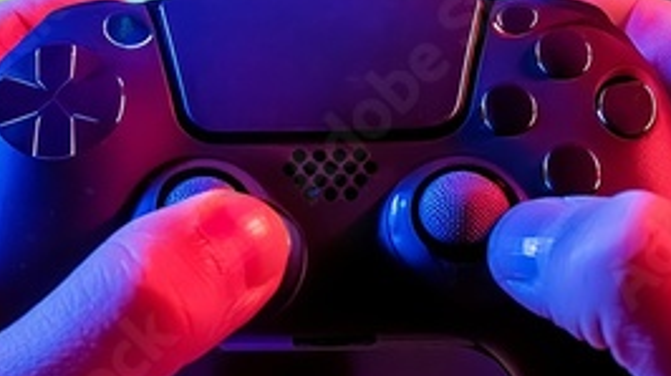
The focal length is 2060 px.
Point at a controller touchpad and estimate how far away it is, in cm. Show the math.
Pixel: (321, 59)
Edge pixels: (167, 59), (472, 56)
Size in pixels = √((472 - 167)² + (59 - 56)²) = 305 px
Actual size ≈ 6.4 cm
Distance from the camera = focal length · actual size / size in pixels = 2060 · 6.4 / 305 = 43.2 cm
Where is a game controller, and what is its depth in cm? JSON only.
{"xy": [334, 165], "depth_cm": 42.1}
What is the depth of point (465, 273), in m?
0.411
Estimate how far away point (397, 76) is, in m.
0.427
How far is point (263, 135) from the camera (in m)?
0.421
